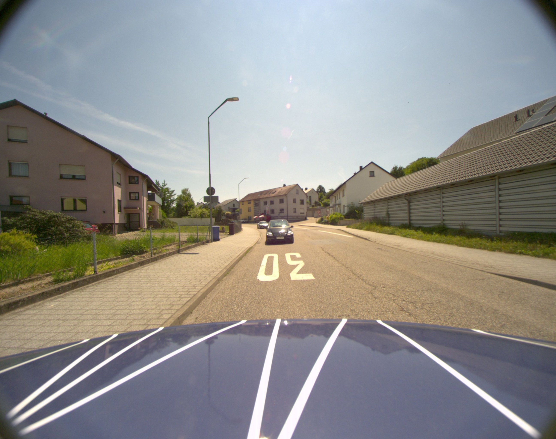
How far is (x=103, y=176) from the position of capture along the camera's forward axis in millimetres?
18205

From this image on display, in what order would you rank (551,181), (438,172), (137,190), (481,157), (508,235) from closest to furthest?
(551,181), (508,235), (481,157), (438,172), (137,190)

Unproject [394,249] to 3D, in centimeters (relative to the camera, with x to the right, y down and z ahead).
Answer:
(536, 127, 905)

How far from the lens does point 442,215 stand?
427 inches

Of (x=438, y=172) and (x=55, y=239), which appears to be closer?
(x=55, y=239)

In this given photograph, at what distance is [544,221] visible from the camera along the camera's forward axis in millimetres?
6618

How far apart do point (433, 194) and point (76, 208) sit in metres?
27.9

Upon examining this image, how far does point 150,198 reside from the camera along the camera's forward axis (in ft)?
85.1

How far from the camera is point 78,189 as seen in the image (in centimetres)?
1750

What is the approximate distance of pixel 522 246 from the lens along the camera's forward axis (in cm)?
674

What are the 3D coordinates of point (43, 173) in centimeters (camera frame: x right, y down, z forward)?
(-2001, -405, 1658)

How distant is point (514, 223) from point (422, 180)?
22.2 ft

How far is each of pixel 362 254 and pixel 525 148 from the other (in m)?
8.16

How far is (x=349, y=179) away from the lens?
31287 mm

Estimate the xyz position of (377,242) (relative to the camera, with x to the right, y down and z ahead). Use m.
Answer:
(5.63, 1.19, 11.17)

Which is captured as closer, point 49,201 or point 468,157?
point 468,157

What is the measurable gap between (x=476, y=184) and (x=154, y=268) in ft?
45.3

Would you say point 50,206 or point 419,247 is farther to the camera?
point 50,206

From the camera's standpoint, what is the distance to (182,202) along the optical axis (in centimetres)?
4765

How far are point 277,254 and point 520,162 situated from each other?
10228 millimetres

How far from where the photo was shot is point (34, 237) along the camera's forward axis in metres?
7.26

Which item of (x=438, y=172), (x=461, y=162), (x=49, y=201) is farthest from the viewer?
(x=49, y=201)

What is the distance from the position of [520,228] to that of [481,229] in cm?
146
